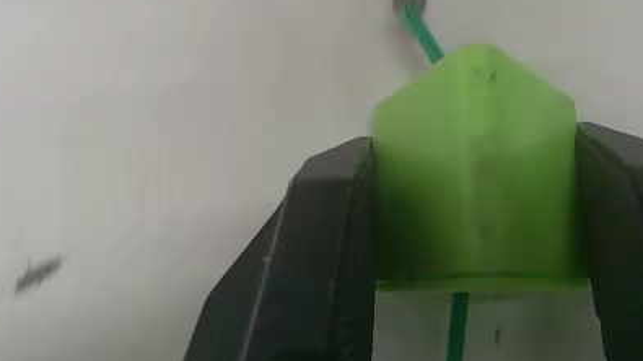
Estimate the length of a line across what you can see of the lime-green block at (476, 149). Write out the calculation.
True size ≈ 3.3 cm
Edge pixels: (471, 46), (483, 291)
Size in pixels = √((483 - 471)² + (291 - 46)²) = 245 px
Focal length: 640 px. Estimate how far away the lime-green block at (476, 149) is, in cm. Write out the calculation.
Distance from the camera = focal length × true size / size in pixels = 640 × 3.3 / 245 = 8.6 cm
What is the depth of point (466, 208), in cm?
8.0
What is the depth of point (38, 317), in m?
0.095
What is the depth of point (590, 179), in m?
0.085
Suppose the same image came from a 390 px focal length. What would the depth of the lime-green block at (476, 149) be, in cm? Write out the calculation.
Distance from the camera = focal length × true size / size in pixels = 390 × 3.3 / 245 = 5.3 cm
